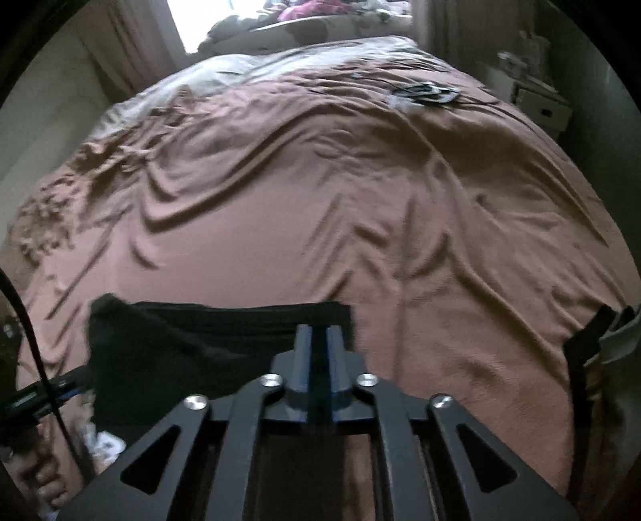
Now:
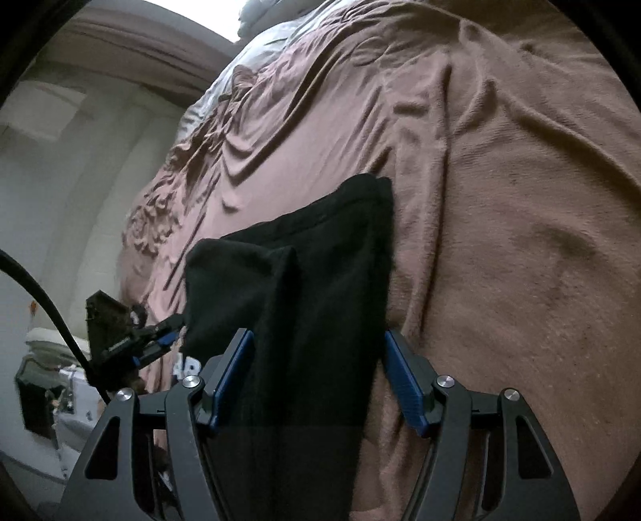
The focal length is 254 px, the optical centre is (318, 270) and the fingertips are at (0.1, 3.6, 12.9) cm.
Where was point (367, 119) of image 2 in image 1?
[326, 227]
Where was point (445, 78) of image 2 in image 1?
[408, 215]
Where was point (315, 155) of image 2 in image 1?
[260, 242]
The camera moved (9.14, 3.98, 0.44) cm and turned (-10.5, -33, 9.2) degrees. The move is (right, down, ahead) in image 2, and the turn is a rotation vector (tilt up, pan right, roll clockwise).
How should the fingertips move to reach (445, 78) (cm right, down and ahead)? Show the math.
Same point in image 1: (408, 215)
Lens distortion: too large to triangulate
Depth by eye: about 14.1 cm
Right of the camera: about 10.3 cm
Down from the camera: about -15.5 cm
Offset = (right, down, depth) - fingertips = (10.3, -15.5, 14.1) - (0.1, 3.6, 12.9) = (10.2, -19.1, 1.2) cm
Would closing now pinch that exact spot? no
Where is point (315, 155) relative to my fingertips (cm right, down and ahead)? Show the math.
Same point in image 1: (260, 242)
Lens distortion: small
Without the rotation = (260, 242) rotated by (10.5, 33, -9.2) degrees = (403, 188)
Disparity in x = 403 - 315 = 88 px
Pixels from centre = 403 - 318 = 85 px
Depth = (focal length * move right - pixels from centre * move ahead) / disparity = (254 * 9.14 - 85 * 0.44) / 88 = (2321.56 - 37.4) / 88 = 2284.16 / 88 = 26.0 cm
Right of the camera: about -0.3 cm
Down from the camera: about -12.6 cm
Offset = (right, down, depth) - fingertips = (-0.3, -12.6, 26.0) - (0.1, 3.6, 12.9) = (-0.4, -16.2, 13.1) cm
Would closing now pinch that exact spot? no
